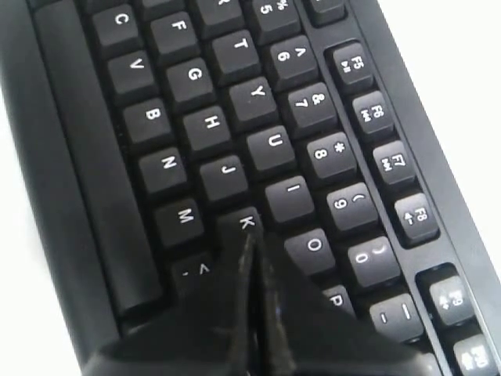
For a straight-on approach to the keyboard seen at (196,78), shift the end effector 2.0 cm left and 5.7 cm up.
In the gripper's forward direction, the gap from the tips to the keyboard seen at (196,78) measures 4.2 cm.
